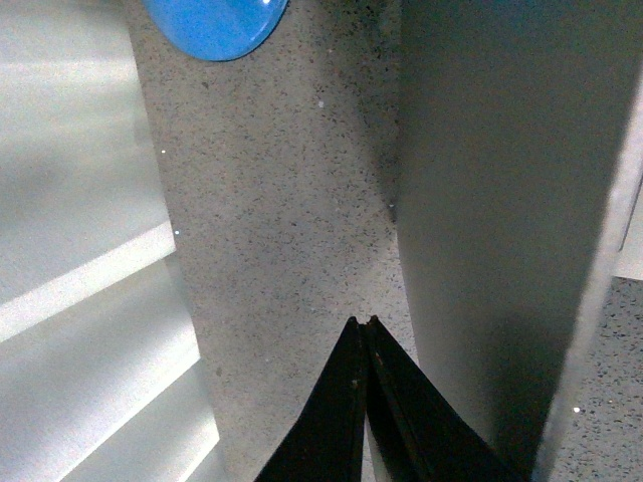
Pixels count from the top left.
The estimated depth of the spot at pixel 504,437 from the camera is 0.082 metres.
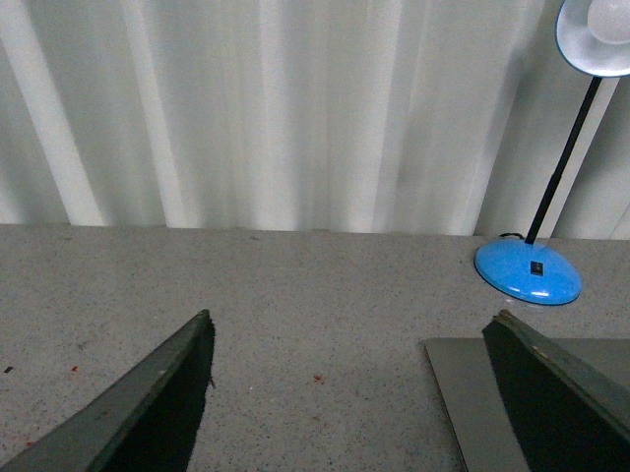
The estimated depth of the spot at pixel 235,44 from the camera is 0.478 metres.
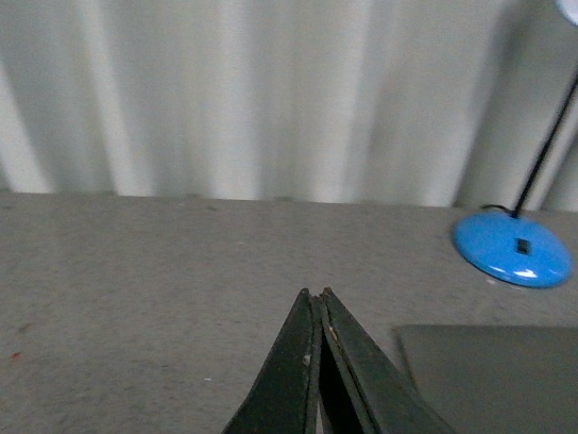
The estimated depth of the spot at pixel 38,86 from the camera is 0.510 metres.
